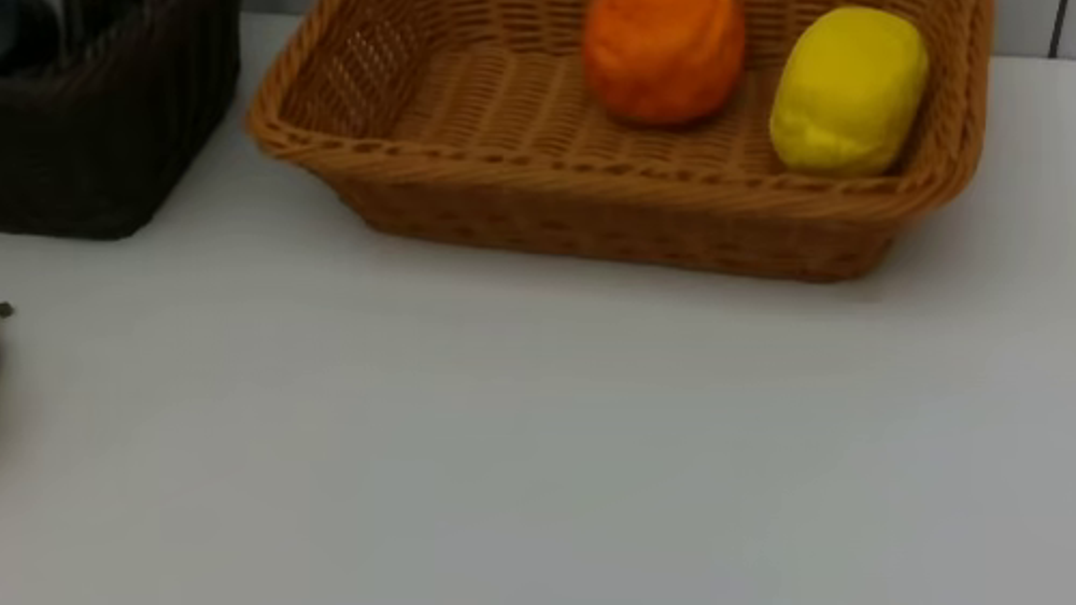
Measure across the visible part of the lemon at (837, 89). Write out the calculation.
Physical span ≈ 5.6 cm
Edges: (783, 71), (914, 115)
Span in the image = √((914 - 783)² + (115 - 71)²) = 138 px
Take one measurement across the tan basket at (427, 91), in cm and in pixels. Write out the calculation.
Physical span ≈ 29.7 cm
Edges: (267, 78), (985, 115)
Span in the image = √((985 - 267)² + (115 - 78)²) = 719 px
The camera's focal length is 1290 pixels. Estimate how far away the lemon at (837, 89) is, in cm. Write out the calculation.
Distance from the camera = focal length · physical span / span in the image = 1290 · 5.6 / 138 = 52.3 cm
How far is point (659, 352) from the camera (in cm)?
53.0
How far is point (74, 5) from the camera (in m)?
0.546
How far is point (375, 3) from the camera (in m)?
0.625
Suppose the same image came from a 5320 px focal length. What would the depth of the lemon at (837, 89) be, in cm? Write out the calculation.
Distance from the camera = focal length · physical span / span in the image = 5320 · 5.6 / 138 = 215.9 cm
